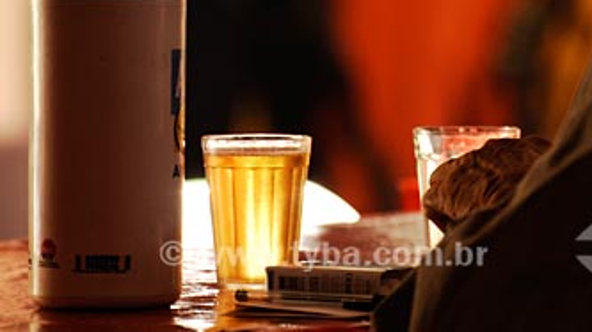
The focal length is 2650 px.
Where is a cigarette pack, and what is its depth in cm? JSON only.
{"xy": [335, 281], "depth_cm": 157.9}
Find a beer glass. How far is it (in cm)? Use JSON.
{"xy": [255, 201], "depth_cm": 164.3}
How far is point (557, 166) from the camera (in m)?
1.345
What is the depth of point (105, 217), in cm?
154.1
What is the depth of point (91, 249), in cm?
154.1
